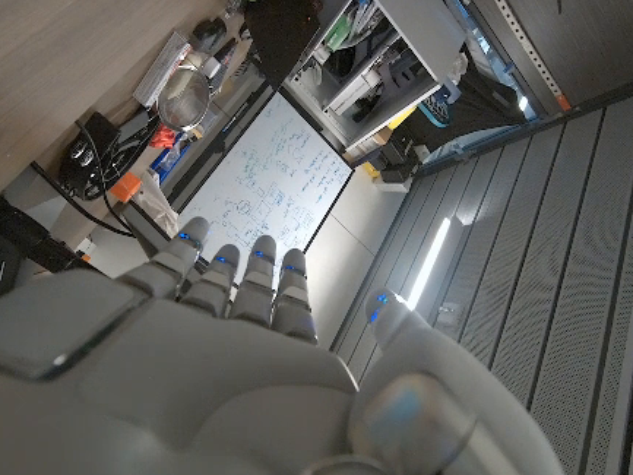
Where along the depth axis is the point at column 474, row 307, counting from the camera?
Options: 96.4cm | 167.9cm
167.9cm
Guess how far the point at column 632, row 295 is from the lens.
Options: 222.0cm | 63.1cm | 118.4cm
118.4cm
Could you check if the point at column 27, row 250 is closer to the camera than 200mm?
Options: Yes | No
No
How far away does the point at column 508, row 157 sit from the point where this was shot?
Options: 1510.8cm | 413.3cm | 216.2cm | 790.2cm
216.2cm
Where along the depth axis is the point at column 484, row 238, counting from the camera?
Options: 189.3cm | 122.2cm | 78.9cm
189.3cm
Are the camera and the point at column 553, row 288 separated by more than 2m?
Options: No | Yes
No
